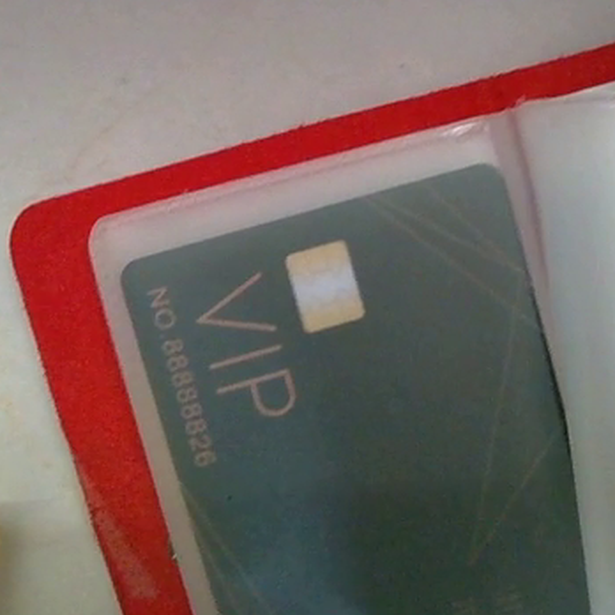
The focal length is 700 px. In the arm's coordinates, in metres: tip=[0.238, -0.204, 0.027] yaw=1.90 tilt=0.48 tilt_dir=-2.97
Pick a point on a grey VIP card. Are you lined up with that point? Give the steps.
Grey VIP card: pixel (379, 451)
Where the gripper would land: (330, 492)
Error right in the picture ≈ 0.007 m
Error up in the picture ≈ 0.006 m
Picture right, in the arm's axes = (cos(yaw), sin(yaw)) = (cos(1.90), sin(1.90)) = (-0.323, 0.946)
Picture up, in the arm's axes = (-sin(yaw), cos(yaw)) = (-0.946, -0.323)
Move = error right × picture right + error up × picture up = 0.007 × (-0.323, 0.946) + 0.006 × (-0.946, -0.323) = (-0.008, 0.005) m
New position = tip + move = (0.238, -0.204) + (-0.008, 0.005) = (0.230, -0.199) m
Length of the move = √((-0.008)² + 0.005²) = 0.009 m
Lined up (within 0.02 m)? 0.009 < 0.02, so yes
